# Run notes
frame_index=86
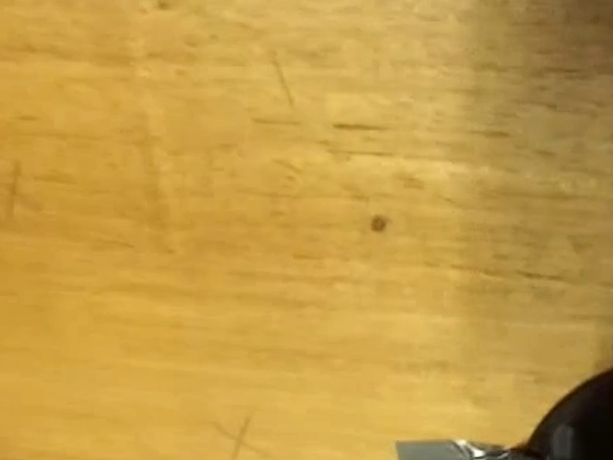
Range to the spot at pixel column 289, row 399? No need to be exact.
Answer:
28 cm
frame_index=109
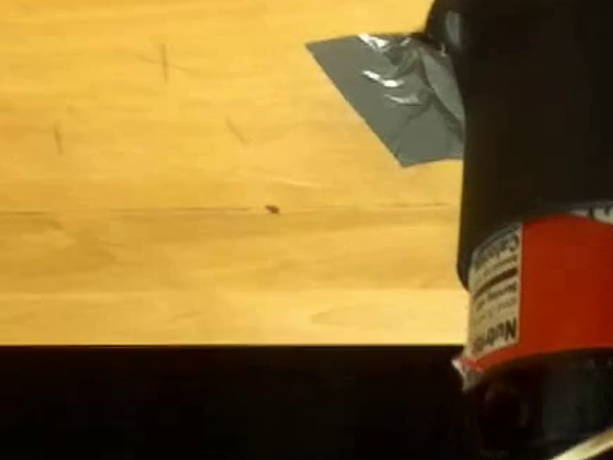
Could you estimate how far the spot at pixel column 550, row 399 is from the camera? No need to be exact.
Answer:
22 cm
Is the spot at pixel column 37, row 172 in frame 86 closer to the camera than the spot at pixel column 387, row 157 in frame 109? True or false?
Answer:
true
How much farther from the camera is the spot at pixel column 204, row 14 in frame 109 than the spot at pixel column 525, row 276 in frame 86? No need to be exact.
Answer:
6 cm
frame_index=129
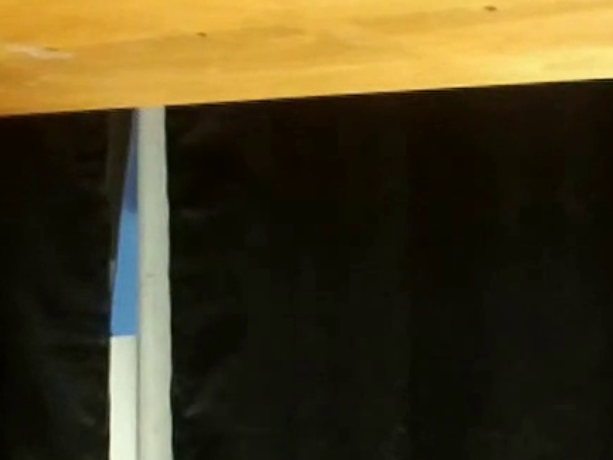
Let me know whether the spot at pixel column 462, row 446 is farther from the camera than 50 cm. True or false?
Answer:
true
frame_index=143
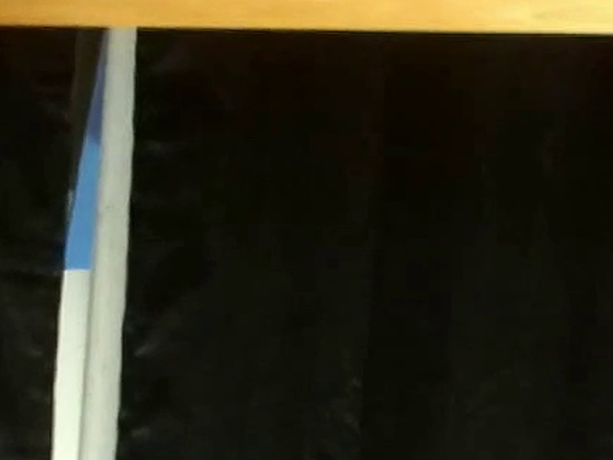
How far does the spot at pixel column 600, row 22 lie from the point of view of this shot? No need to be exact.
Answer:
49 cm
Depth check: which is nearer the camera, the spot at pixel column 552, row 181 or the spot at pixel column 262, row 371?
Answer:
the spot at pixel column 552, row 181
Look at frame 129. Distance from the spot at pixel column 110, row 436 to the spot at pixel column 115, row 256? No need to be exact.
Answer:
17 cm
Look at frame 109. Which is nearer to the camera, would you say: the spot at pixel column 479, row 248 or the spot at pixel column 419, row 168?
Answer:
the spot at pixel column 479, row 248
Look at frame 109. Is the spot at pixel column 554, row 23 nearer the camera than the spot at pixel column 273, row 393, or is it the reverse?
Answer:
the spot at pixel column 554, row 23
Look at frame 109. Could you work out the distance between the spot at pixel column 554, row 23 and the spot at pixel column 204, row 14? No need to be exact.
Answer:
10 cm
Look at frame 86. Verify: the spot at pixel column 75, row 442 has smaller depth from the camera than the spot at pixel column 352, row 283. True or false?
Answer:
false
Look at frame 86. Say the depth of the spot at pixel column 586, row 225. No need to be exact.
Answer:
23 cm
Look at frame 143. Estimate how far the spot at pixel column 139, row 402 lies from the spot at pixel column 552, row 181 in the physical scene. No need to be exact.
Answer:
45 cm
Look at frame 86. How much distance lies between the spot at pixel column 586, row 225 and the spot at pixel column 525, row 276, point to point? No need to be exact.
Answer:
2 cm
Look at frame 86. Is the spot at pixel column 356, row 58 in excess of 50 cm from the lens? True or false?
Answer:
false
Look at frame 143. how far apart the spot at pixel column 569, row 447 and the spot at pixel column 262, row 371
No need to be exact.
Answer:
29 cm
